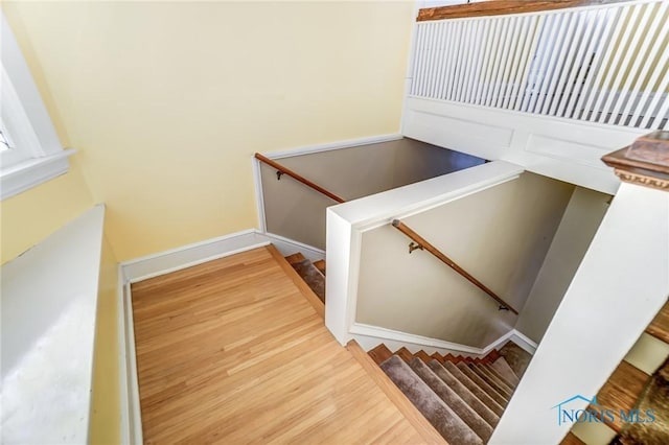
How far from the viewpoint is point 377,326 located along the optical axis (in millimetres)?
1981

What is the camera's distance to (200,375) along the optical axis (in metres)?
1.63

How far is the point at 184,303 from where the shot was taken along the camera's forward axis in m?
2.07

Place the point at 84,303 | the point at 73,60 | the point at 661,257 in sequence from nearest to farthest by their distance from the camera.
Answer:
the point at 661,257, the point at 84,303, the point at 73,60

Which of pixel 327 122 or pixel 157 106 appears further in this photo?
pixel 327 122

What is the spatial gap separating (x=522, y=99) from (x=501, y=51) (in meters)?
0.38

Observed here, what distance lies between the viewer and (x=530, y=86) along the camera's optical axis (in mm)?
2070

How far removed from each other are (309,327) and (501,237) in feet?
5.70

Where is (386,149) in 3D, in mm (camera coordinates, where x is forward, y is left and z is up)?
(3059, -521, 731)

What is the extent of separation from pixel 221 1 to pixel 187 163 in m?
0.99

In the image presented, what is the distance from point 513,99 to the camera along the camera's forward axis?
7.10 ft

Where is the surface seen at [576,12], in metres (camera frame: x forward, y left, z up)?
(1.78, -1.41, 1.23)

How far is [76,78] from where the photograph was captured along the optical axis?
1.58 metres

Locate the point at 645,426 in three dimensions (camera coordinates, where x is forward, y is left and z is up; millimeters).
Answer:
(774, -792, -520)

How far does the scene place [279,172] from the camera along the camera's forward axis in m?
2.42

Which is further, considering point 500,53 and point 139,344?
point 500,53

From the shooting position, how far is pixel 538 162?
2.14 m

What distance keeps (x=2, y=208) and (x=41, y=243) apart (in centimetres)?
23

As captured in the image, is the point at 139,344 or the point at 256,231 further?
the point at 256,231

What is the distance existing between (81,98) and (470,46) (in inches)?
102

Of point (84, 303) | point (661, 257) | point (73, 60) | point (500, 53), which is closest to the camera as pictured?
point (661, 257)

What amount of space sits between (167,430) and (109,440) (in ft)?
1.79

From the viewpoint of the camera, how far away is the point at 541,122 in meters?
2.05
